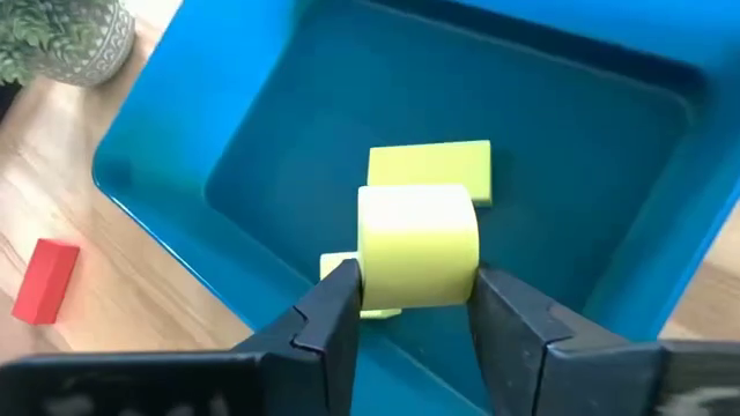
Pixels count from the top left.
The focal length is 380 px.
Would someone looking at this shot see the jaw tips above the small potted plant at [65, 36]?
No
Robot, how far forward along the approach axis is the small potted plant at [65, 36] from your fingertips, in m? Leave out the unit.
0.176
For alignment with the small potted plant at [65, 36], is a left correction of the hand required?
Yes
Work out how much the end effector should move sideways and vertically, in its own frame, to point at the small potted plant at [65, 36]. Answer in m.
left by 0.218, then up by 0.076
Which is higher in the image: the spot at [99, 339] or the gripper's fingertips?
The gripper's fingertips
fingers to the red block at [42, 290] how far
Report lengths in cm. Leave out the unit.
31.0
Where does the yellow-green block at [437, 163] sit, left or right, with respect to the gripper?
right
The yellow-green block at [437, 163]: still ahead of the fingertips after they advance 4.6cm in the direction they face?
Yes
